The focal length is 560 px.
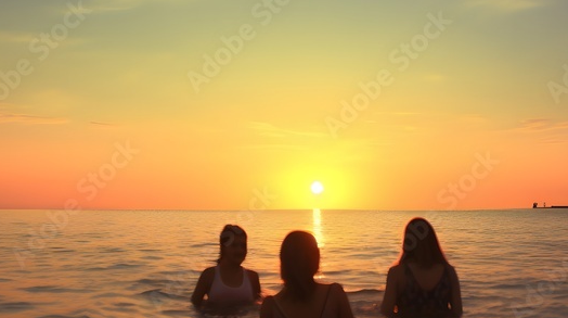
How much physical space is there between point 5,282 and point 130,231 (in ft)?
105

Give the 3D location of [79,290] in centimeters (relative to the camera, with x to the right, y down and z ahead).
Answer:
(-458, 298, 1275)

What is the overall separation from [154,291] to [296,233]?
7.35 meters

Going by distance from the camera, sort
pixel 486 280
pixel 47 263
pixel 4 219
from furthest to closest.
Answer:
pixel 4 219, pixel 47 263, pixel 486 280

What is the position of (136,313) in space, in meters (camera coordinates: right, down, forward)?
(-2.66, 2.80, 10.17)

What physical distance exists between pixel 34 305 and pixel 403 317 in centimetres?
687

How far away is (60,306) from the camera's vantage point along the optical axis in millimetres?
10593

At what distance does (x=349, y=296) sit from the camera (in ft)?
41.2

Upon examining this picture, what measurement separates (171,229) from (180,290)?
40.4 meters

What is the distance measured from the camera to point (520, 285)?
1388cm

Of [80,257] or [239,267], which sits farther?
[80,257]

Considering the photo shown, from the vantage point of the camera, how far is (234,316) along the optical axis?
9.57 meters

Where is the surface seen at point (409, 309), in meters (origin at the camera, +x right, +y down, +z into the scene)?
(1.97, 2.38, 8.62)

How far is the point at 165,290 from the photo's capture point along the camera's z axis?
1318 cm

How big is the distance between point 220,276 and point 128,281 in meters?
5.51

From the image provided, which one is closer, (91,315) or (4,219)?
(91,315)

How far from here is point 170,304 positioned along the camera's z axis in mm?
11188

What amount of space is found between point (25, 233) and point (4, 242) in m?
9.50

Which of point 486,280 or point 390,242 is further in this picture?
point 390,242

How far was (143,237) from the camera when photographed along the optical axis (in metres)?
37.7

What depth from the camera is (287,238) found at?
6423mm

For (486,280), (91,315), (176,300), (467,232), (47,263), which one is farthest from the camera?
(467,232)

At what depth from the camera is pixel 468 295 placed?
41.0 ft
